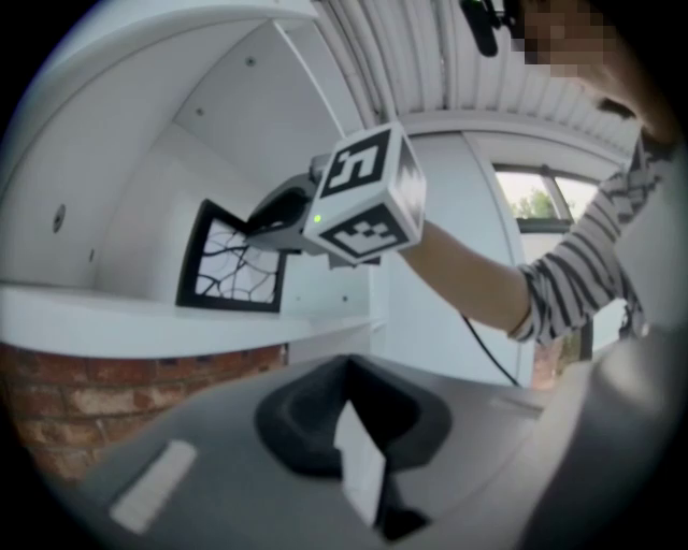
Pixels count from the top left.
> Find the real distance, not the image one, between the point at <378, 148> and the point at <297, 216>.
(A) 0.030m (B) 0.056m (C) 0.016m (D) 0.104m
(D)
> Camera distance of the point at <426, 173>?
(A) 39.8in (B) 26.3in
(A)
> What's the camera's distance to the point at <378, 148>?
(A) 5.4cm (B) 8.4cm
(B)
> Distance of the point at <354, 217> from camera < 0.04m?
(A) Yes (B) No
(B)
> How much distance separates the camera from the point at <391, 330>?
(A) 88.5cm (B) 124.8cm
(A)
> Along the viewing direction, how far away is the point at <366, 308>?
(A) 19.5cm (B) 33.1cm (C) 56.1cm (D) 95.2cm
(B)
